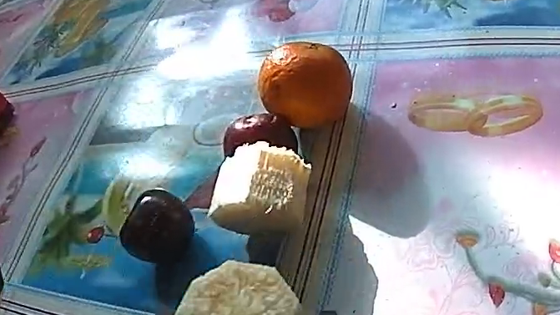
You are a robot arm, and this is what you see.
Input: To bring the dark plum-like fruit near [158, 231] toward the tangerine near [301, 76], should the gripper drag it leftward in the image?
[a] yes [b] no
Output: [b]
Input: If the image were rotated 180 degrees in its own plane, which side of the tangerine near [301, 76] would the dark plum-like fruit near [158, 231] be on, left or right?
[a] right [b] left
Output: [a]
